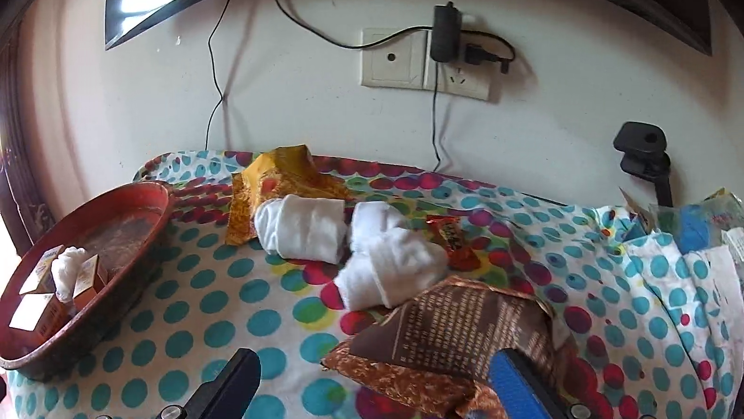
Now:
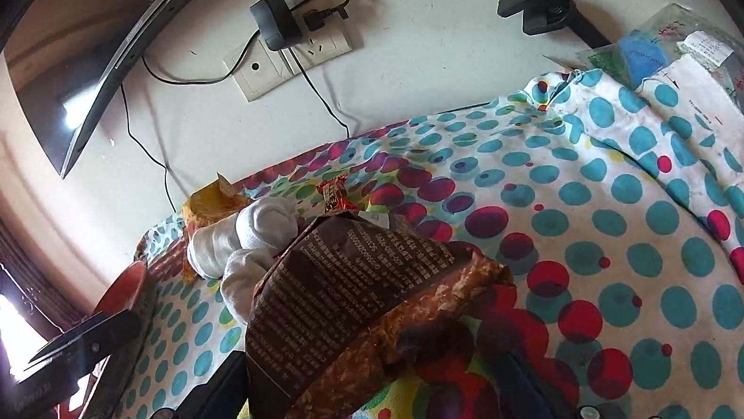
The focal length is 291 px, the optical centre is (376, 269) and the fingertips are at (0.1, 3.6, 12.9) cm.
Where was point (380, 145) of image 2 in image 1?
[480, 202]
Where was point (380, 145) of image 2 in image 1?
[480, 201]
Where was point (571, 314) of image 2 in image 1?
[624, 403]
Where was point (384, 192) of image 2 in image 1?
[501, 256]
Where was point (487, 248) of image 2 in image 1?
[579, 342]
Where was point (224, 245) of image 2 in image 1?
[327, 231]
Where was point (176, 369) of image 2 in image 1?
[211, 353]
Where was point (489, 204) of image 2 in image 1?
[578, 305]
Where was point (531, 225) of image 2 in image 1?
[604, 333]
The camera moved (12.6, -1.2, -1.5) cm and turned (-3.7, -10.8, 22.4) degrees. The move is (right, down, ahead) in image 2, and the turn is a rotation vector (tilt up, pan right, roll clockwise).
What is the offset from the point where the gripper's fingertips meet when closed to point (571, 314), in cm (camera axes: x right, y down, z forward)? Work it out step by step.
Same point in image 1: (624, 403)
Lens distortion: too large to triangulate
Depth ≈ 11.1 cm
Right of the camera ≈ 9.0 cm
Down from the camera ≈ 2.1 cm
Offset = (right, down, depth) − fingertips = (9.0, 2.1, 11.1) − (0.1, 3.6, 12.9) = (8.9, -1.5, -1.8) cm
Would the fingertips close on that exact spot? no
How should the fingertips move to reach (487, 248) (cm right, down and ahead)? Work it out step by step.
Same point in image 1: (579, 342)
Lens distortion: too large to triangulate
Depth ≈ 15.7 cm
Right of the camera ≈ 6.3 cm
Down from the camera ≈ -1.2 cm
Offset = (right, down, depth) − fingertips = (6.3, -1.2, 15.7) − (0.1, 3.6, 12.9) = (6.2, -4.8, 2.8) cm
Would the fingertips close on that exact spot? no
